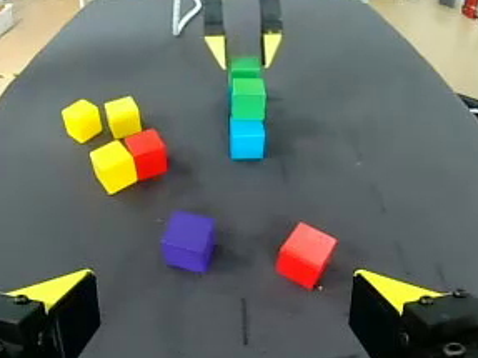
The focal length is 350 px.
Quick check: width of the purple cube near (187, 243)? Reply in plain English. -> The span of the purple cube near (187, 243) from edge to edge is 3.4 cm.
Compare the depth of the red cube near (305, 255) and the small yellow cube near (84, 127); which is closer to the camera? Reply in plain English. -> Looking at the red cube near (305, 255) and the small yellow cube near (84, 127), the camera sits closer to the red cube.
